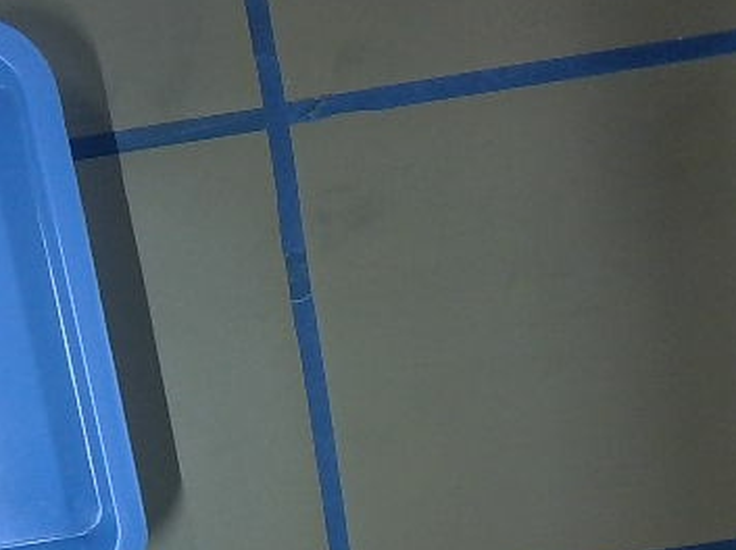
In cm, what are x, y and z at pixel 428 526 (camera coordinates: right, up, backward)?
(2.9, -12.2, -47.0)

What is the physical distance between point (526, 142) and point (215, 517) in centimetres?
22.8

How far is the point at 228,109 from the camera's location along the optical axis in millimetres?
435

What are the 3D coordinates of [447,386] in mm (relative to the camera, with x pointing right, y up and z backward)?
(37, -53, -462)

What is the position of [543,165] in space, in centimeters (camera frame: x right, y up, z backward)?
(7.8, 4.9, -45.2)

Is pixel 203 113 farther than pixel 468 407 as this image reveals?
No

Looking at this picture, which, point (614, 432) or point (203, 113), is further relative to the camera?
point (614, 432)

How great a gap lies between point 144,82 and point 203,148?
39 mm

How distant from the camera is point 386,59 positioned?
17.30 inches

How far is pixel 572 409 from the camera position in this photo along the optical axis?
1.538ft

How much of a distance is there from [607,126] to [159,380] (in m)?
0.23

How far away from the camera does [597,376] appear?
1.536 ft

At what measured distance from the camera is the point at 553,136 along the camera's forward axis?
1.480 feet

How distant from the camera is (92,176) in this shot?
433 mm

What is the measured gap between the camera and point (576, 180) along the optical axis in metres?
0.46

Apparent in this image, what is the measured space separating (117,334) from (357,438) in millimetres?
124

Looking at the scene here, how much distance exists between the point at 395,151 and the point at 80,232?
14.5cm

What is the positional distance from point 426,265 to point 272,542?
0.15 m

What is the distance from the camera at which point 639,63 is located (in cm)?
45.1

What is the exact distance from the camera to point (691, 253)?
46.4cm
